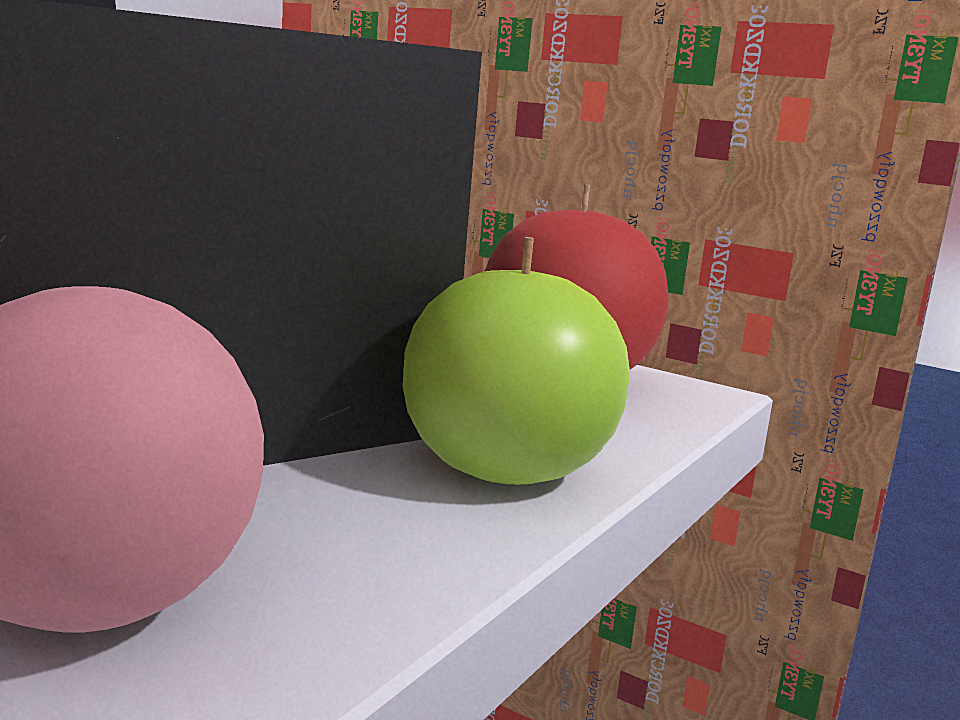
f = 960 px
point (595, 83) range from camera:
31in.
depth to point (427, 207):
11in.
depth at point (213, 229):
10in.
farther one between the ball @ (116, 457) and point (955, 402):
Point (955, 402).
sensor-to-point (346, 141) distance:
10in.
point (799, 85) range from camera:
27in.
